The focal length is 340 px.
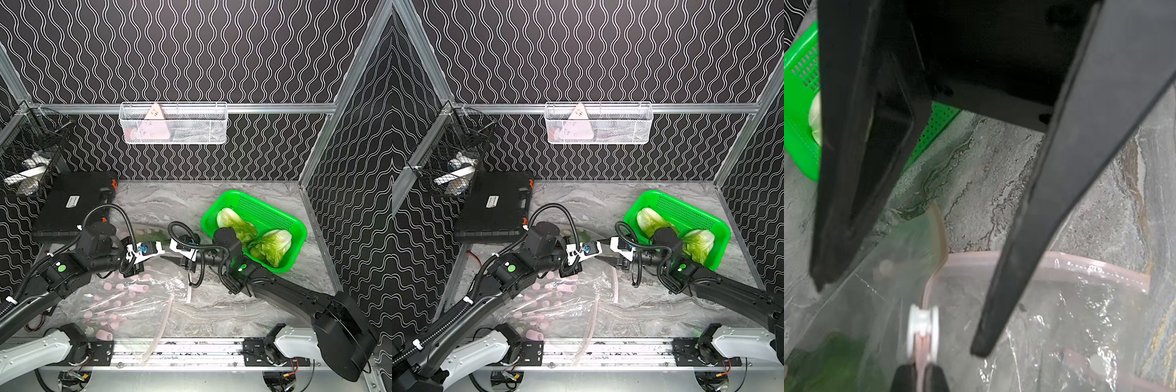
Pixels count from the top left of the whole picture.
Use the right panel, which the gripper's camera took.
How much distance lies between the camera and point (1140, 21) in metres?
0.07

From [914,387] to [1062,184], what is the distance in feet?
0.19

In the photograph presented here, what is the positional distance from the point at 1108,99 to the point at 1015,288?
0.145 ft

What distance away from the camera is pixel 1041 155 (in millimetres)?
79

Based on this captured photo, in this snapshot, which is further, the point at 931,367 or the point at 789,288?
the point at 789,288

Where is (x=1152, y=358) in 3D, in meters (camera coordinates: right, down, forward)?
(0.131, 0.120, 0.294)

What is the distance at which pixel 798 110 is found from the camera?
46.3cm

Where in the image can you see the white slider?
(922, 327)

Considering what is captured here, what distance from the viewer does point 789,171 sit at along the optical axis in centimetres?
49.1

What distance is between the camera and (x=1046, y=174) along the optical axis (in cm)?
7.8

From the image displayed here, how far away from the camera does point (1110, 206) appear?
0.35 m

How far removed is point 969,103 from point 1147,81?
0.07m

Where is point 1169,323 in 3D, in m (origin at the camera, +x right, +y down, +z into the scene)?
(0.146, 0.095, 0.299)

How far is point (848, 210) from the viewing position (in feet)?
0.31

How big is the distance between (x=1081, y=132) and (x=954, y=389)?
29.8 centimetres

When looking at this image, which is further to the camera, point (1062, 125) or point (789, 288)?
point (789, 288)

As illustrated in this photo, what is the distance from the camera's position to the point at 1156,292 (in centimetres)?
31.2
